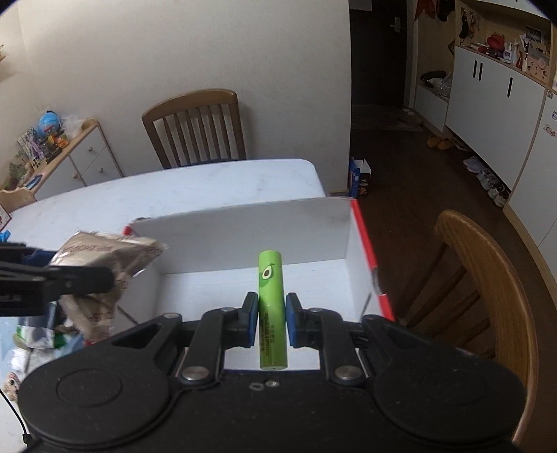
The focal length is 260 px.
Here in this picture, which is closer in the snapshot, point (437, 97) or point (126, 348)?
point (126, 348)

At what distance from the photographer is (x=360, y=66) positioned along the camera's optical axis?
84.97 inches

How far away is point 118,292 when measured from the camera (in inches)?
5.66

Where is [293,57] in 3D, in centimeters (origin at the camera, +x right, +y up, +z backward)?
(8.7, 79.2, -93.8)

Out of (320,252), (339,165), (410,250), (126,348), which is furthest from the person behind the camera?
(339,165)

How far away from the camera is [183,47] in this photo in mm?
866

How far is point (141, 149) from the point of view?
1229 millimetres

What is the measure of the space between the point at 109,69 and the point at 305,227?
1287mm

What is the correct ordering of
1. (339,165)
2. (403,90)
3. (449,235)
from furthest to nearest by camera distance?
(403,90) > (339,165) > (449,235)

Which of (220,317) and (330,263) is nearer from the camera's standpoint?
(220,317)

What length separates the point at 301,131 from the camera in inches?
48.01

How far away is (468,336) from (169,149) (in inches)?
53.45

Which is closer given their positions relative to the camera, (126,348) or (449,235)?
(126,348)

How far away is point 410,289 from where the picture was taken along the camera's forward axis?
538 mm

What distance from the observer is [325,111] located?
44.94 inches

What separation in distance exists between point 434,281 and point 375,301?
1121 mm

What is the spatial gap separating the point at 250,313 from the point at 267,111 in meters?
1.21

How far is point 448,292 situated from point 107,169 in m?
1.54

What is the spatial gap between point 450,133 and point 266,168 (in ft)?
7.64

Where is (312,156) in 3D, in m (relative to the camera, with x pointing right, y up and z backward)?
(0.207, 0.436, -1.337)

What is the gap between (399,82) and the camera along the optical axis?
2279 millimetres

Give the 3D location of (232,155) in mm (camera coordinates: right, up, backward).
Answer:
(-203, 405, -1226)

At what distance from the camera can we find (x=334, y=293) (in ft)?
1.06
